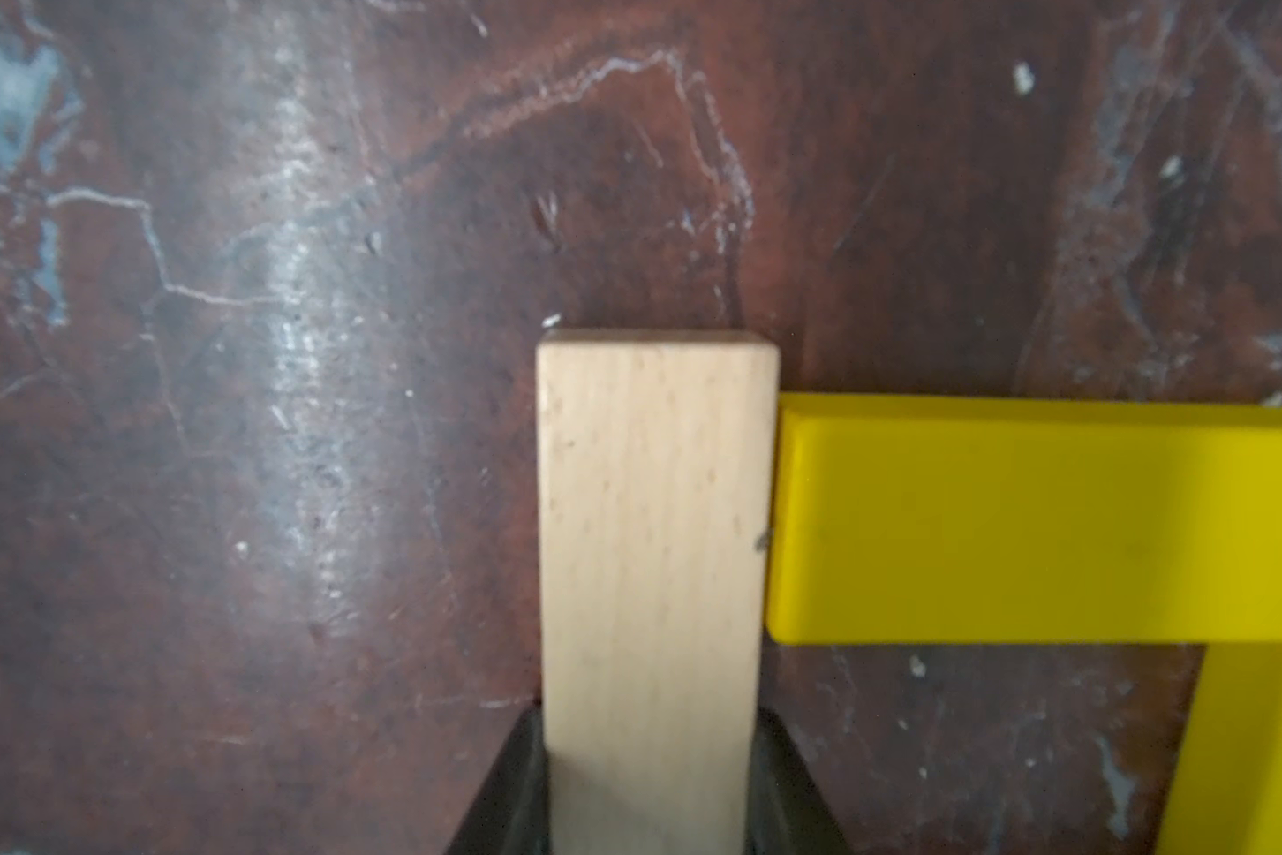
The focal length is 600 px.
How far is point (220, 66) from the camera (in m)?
0.07
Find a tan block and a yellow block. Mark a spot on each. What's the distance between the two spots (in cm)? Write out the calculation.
Tan block: at (653, 520), depth ≈ 7.5 cm
Yellow block: at (1098, 520), depth ≈ 7.9 cm
Difference across the image ≈ 5.9 cm
Depth difference = 7.9 - 7.5 = 0.4 cm
Straight-line distance = sqrt(difference across the image^2 + depth difference^2) = sqrt(5.9^2 + 0.4^2) = 5.9 cm
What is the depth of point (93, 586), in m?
0.09
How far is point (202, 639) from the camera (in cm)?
9.1
